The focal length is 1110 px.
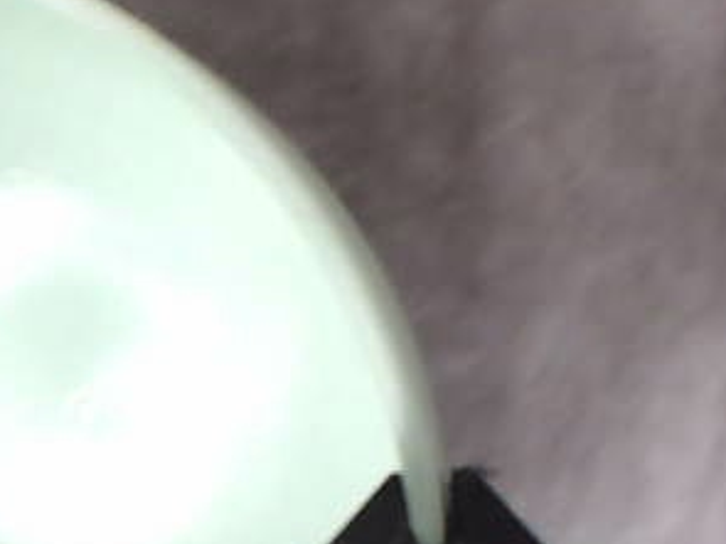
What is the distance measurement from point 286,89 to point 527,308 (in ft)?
0.17

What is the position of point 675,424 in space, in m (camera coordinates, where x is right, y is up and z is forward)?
(0.045, -0.022, 0.157)

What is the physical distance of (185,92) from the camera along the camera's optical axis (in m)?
0.10

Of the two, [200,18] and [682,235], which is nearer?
[682,235]

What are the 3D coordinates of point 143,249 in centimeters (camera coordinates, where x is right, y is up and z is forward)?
(-3.0, 0.3, 15.3)

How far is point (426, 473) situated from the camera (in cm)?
10.7

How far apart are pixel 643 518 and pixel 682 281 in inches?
1.38

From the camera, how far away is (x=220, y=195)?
0.463ft

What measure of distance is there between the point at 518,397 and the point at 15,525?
2.98 inches

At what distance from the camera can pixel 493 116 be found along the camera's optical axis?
16.2cm

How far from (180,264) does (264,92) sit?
0.04 m

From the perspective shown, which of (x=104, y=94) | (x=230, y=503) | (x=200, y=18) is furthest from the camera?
(x=200, y=18)

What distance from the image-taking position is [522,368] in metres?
0.17

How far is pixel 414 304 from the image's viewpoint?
0.560 ft

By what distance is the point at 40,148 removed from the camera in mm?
147

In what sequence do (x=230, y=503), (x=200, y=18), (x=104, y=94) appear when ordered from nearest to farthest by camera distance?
(x=104, y=94)
(x=230, y=503)
(x=200, y=18)

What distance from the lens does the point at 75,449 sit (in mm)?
164

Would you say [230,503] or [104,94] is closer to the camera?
[104,94]

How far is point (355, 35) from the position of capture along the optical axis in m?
0.17

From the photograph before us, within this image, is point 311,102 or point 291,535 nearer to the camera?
point 291,535

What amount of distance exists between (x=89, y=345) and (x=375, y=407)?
48 millimetres

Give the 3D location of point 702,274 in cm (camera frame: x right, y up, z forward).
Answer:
(4.8, 0.0, 15.4)
